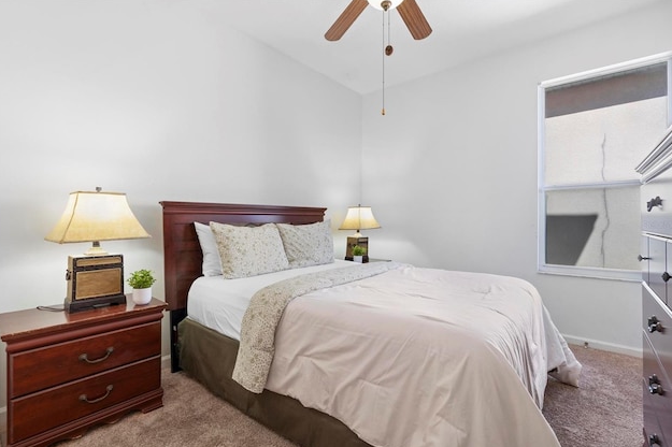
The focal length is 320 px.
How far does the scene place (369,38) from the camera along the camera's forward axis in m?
3.11

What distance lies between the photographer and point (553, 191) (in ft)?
10.5

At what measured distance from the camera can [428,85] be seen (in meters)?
3.89

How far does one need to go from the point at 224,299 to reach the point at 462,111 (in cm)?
319

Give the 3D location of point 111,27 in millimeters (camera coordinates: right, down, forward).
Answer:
(-1559, -1361, 2252)

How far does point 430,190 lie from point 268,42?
239 cm

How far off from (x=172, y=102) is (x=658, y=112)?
4001 mm

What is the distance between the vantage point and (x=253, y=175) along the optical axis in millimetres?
3179

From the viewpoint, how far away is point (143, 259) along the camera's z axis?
2394 millimetres

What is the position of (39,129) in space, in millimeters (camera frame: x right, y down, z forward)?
(-1790, -567, 1956)

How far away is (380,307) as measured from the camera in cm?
147

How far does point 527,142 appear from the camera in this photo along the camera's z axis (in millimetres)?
3234

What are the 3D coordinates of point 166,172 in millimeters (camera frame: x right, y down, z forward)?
(-1329, -399, 2535)

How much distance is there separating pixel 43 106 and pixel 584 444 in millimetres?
3551

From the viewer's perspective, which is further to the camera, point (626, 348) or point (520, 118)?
point (520, 118)

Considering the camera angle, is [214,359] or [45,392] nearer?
[45,392]

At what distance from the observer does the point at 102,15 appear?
221cm

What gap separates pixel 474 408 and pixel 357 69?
3614 millimetres

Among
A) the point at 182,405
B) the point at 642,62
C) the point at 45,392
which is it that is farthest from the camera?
the point at 642,62

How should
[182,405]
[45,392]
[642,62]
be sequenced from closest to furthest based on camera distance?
[45,392] → [182,405] → [642,62]

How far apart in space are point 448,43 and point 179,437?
3.80 metres

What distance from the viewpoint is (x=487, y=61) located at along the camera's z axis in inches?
137

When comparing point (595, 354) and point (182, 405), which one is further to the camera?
point (595, 354)
